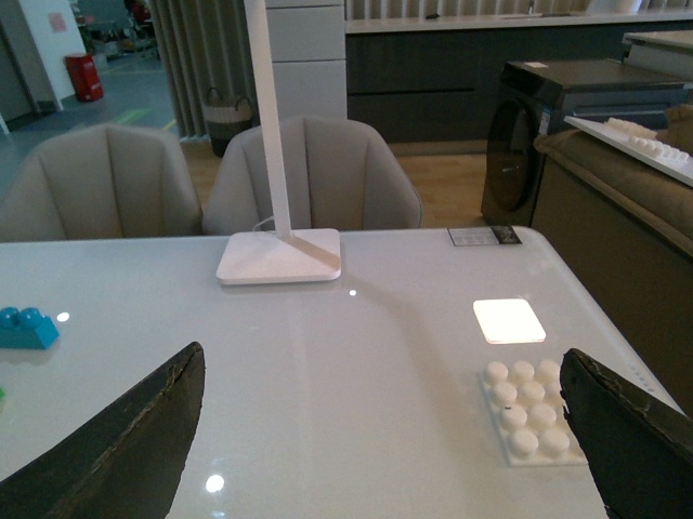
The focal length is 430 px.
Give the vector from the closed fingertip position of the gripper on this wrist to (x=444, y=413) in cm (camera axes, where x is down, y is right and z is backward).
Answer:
(15.9, 11.1, -42.1)

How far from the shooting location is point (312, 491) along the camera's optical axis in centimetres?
44.6

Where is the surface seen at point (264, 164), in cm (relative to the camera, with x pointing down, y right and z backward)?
(-23.1, -19.0, -99.8)

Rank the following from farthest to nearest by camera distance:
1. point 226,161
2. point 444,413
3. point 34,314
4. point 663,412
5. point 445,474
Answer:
point 226,161 → point 34,314 → point 444,413 → point 445,474 → point 663,412

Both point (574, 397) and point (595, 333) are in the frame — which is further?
point (595, 333)

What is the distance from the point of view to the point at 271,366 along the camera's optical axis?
23.40 inches

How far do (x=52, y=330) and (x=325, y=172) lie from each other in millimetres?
669

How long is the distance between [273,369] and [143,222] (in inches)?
26.57

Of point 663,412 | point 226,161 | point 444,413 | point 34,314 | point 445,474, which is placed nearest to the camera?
point 663,412

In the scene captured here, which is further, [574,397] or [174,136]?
[174,136]

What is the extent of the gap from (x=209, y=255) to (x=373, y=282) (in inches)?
12.98

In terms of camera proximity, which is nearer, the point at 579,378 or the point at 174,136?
the point at 579,378

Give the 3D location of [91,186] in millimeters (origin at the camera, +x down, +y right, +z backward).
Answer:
(-190, -621, -1042)

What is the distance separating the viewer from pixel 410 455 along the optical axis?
1.562ft

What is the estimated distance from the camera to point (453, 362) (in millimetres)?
593

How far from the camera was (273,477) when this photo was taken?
0.460 m

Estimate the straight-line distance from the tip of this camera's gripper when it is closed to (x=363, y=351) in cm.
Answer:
52.5

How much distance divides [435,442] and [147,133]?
94.8 cm

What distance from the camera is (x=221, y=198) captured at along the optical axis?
96.0 centimetres

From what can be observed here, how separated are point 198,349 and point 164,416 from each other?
0.075 ft

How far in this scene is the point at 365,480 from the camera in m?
0.455

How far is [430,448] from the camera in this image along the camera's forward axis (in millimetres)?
482

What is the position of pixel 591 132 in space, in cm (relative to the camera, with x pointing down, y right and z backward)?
(-48.3, 89.4, -156.0)

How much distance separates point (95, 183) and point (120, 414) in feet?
3.762

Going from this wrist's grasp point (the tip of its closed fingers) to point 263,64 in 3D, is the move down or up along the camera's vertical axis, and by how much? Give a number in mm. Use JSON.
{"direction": "up", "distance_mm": 334}

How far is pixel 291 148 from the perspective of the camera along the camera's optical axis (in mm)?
1054

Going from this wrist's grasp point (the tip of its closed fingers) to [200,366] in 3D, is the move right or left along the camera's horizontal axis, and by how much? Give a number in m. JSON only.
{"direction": "left", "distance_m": 0.041}
